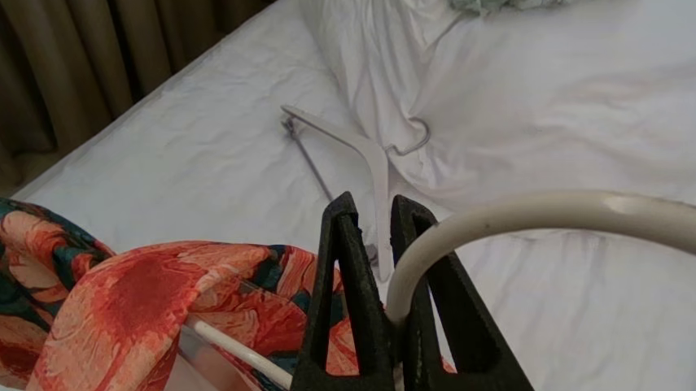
dist pixel (x=566, y=132) to pixel (x=40, y=197) (millimetres)? No need to be exact. Return JSON. -> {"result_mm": 939}
delta depth pixel (x=293, y=138) vs pixel (x=40, y=197) (millimetres)? No need to be exact. Return JSON. -> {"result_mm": 164}
Let me know the depth of pixel (x=470, y=56). Answer in millimetres. No need to be exact. Return JSON. -> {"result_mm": 932}
